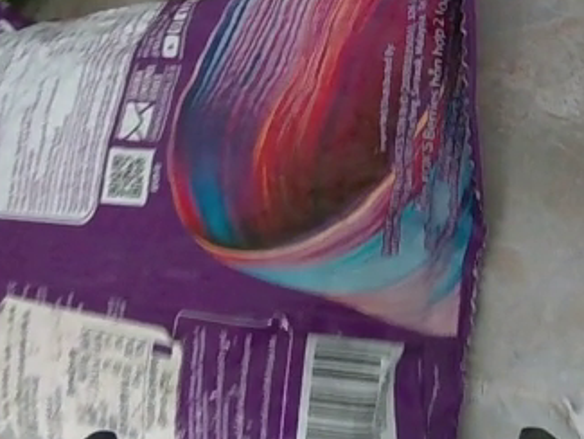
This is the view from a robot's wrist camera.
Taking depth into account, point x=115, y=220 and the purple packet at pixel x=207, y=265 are 1 inch apart.
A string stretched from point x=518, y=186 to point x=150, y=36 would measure 3 inches.
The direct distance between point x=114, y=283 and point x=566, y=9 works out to 4 inches.
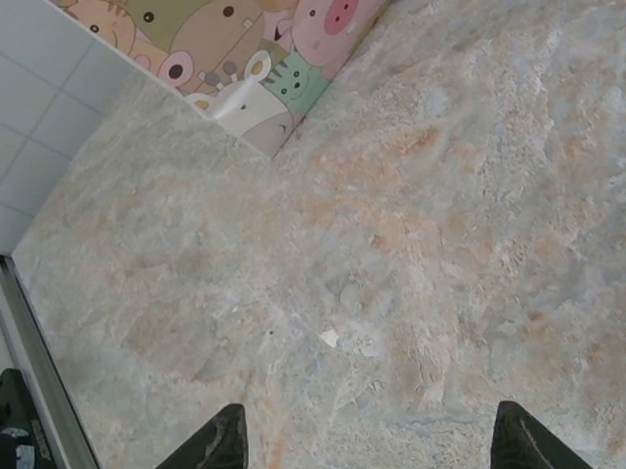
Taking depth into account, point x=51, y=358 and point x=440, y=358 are 14 inches apart.
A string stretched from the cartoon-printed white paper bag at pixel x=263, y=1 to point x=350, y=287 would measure 6 inches.
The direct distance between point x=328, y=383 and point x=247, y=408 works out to 2 inches.
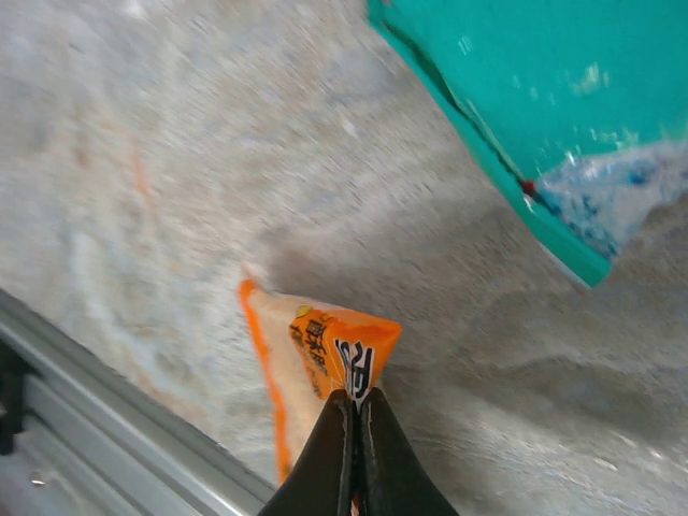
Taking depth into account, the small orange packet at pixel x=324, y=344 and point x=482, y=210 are 2 inches apart.
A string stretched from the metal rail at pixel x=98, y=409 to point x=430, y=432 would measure 7 inches.
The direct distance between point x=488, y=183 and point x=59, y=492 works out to 12 inches.
